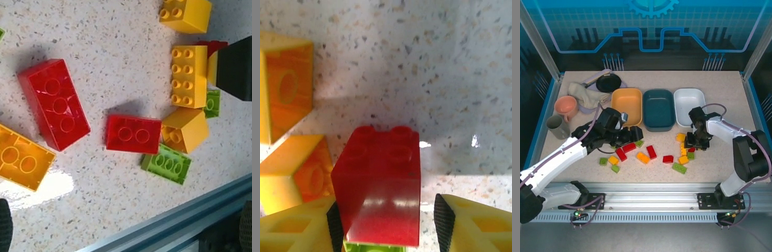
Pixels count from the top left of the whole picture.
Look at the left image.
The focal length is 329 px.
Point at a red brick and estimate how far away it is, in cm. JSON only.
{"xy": [55, 103], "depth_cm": 24.5}
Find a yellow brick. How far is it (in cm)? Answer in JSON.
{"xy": [5, 152], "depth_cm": 22.6}
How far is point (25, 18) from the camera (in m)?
0.245
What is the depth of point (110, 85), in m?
0.302
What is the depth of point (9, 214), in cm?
9.3
